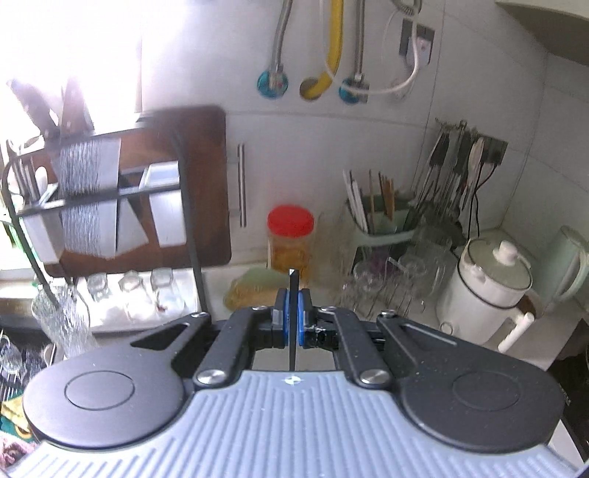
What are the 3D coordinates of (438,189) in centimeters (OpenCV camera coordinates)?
(36.2, -10.7, 61.9)

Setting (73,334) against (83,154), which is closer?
(83,154)

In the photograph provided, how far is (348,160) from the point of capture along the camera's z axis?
1.876 feet

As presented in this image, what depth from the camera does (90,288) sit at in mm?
416

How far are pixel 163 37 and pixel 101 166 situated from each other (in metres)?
0.250

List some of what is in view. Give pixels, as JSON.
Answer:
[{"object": "thin black chopstick", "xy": [292, 294]}]

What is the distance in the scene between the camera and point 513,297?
1.261ft

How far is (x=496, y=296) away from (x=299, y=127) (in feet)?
1.617

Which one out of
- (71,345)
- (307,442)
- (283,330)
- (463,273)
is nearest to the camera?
(307,442)

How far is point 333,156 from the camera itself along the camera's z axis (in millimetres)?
556

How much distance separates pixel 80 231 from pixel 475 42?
947 millimetres

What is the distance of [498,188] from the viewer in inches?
31.81

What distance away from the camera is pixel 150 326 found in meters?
0.447

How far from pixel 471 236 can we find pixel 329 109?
73.3 cm

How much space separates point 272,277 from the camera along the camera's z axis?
0.546 meters

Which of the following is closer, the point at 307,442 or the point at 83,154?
the point at 307,442

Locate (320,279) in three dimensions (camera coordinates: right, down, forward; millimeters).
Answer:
(59, 107, 621)

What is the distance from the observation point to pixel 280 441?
0.130 feet
